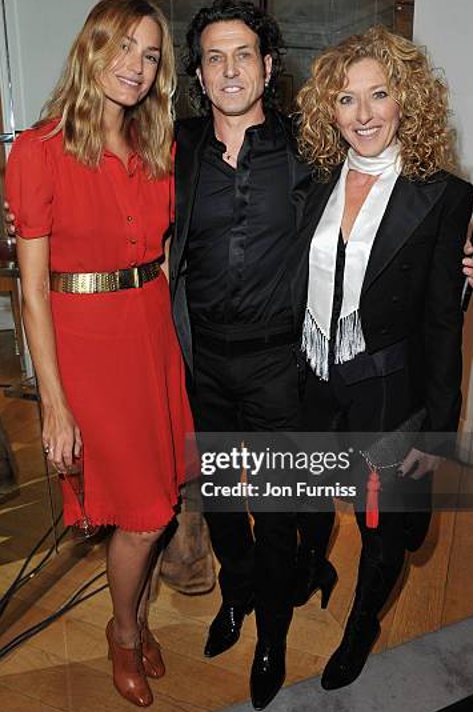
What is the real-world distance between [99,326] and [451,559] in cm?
183

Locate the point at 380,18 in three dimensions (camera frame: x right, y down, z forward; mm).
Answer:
(977, -2294, 4284)

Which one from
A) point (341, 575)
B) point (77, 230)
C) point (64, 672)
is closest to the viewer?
point (77, 230)

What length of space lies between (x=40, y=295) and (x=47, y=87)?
2.26 ft

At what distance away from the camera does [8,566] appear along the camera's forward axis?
2.38 meters

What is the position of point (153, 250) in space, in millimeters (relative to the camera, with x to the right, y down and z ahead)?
(-221, -284, 1718)

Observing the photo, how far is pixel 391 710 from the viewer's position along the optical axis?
73.8 inches

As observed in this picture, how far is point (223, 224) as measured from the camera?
5.78 ft

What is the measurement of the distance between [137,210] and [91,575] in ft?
4.98

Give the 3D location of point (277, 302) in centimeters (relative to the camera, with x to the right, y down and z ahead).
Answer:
(12, -15, 182)

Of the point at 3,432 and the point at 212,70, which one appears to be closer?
the point at 212,70

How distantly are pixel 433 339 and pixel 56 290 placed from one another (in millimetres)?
993

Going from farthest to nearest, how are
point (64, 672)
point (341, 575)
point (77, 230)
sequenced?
1. point (341, 575)
2. point (64, 672)
3. point (77, 230)

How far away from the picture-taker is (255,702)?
1900mm

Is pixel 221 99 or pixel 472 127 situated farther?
pixel 472 127

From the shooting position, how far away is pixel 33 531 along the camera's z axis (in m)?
2.39

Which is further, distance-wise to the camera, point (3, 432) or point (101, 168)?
point (3, 432)

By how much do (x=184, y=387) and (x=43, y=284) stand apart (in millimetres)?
539

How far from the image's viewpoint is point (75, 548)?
265 cm

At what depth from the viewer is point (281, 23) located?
4.08 m

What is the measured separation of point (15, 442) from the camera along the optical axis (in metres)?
2.10

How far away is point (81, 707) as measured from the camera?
1917 mm

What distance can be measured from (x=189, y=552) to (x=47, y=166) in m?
1.40
